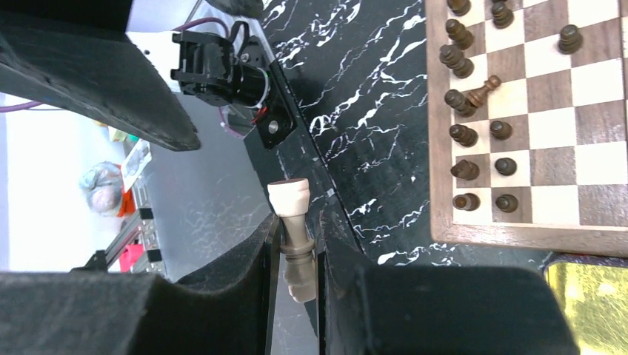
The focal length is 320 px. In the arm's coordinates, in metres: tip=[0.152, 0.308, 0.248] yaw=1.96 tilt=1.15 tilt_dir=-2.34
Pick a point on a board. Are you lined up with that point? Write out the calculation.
Board: at (559, 97)
Where the gripper would land, going straight down: (447, 217)
Offset right in the image ≈ 0.095 m
Offset up in the image ≈ 0.094 m
Image right, in the arm's axes = (cos(yaw), sin(yaw)) = (cos(1.96), sin(1.96)) = (-0.379, 0.925)
Image up, in the arm's axes = (-sin(yaw), cos(yaw)) = (-0.925, -0.379)
Move = offset right · image right + offset up · image up = 0.095 · (-0.379, 0.925) + 0.094 · (-0.925, -0.379) = (-0.123, 0.052) m
New position = tip + move = (0.152, 0.308) + (-0.123, 0.052) = (0.029, 0.360) m
Distance to move = √((-0.123)² + 0.052²) = 0.134 m
Lined up (within 0.02 m)? 0.134 ≥ 0.02, so no
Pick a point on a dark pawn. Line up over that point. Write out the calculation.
Dark pawn: at (569, 42)
Where the gripper would land, going straight down: (447, 217)
Offset right in the image ≈ 0.105 m
Offset up in the image ≈ 0.131 m
Image right, in the arm's axes = (cos(yaw), sin(yaw)) = (cos(1.96), sin(1.96)) = (-0.379, 0.925)
Image up, in the arm's axes = (-sin(yaw), cos(yaw)) = (-0.925, -0.379)
Move = offset right · image right + offset up · image up = 0.105 · (-0.379, 0.925) + 0.131 · (-0.925, -0.379) = (-0.161, 0.047) m
New position = tip + move = (0.152, 0.308) + (-0.161, 0.047) = (-0.009, 0.355) m
Distance to move = √((-0.161)² + 0.047²) = 0.168 m
Lined up to begin with (within 0.02 m)? 0.168 ≥ 0.02, so no
